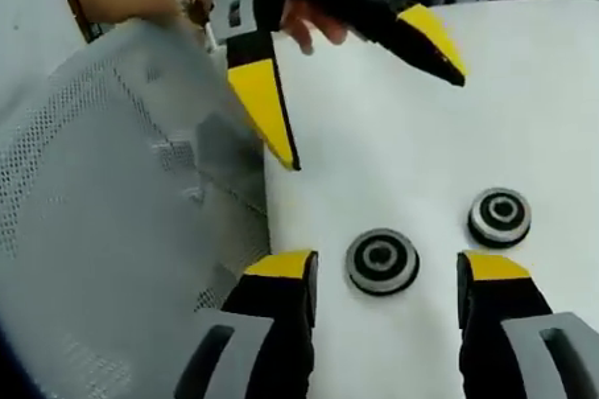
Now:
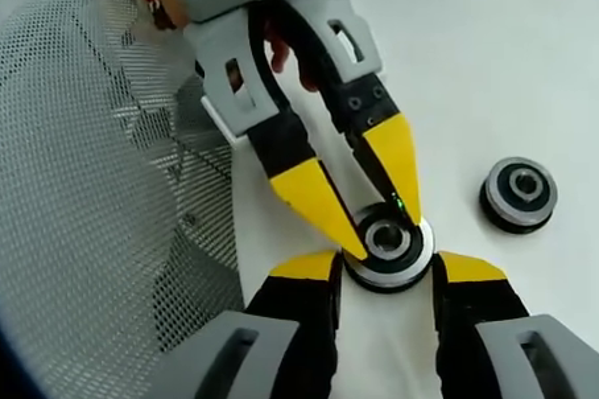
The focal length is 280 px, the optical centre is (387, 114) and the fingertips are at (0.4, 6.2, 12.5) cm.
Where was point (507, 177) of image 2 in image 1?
[487, 205]
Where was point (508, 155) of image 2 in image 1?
[489, 186]
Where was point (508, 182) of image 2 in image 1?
[488, 209]
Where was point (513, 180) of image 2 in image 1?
[492, 207]
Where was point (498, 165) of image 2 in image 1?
[480, 195]
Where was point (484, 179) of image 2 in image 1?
[470, 206]
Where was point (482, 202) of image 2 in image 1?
[468, 225]
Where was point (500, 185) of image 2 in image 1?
[482, 211]
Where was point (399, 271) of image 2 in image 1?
[390, 279]
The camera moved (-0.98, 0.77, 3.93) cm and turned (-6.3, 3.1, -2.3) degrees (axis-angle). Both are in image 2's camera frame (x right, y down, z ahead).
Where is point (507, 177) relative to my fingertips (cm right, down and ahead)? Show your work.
Match in image 1: (487, 205)
Lens distortion: small
Corrected for the turn = (487, 205) rotated by (6.3, -3.1, 2.3) degrees = (465, 174)
Parallax in x = 465 - 507 = -42 px
Pixels from centre = 465 - 387 = 78 px
Depth = (focal length × move right - pixels from centre × move ahead) / parallax = (280 × (-0.98) - 78 × 3.93) / (-42) = (-274.4 - 306.54) / (-42) = -580.94 / (-42) = 13.8 cm
Right of the camera ≈ 6.4 cm
Down from the camera ≈ 3.4 cm
From the fingertips = (right, down, depth) - fingertips = (6.4, 3.4, 13.8) - (0.4, 6.2, 12.5) = (6.0, -2.8, 1.3) cm
Between the fingers? no
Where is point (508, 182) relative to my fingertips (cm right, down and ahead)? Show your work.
Match in image 1: (488, 209)
Lens distortion: significant, but it mostly cancels in the depth
Corrected for the turn = (488, 209) rotated by (6.3, -3.1, 2.3) degrees = (465, 178)
Parallax in x = 465 - 508 = -43 px
Pixels from centre = 465 - 387 = 78 px
Depth = (focal length × move right - pixels from centre × move ahead) / parallax = (280 × (-0.98) - 78 × 3.93) / (-43) = (-274.4 - 306.54) / (-43) = -580.94 / (-43) = 13.5 cm
Right of the camera ≈ 6.4 cm
Down from the camera ≈ 3.6 cm
From the fingertips = (right, down, depth) - fingertips = (6.4, 3.6, 13.5) - (0.4, 6.2, 12.5) = (6.0, -2.6, 1.0) cm
Between the fingers? no
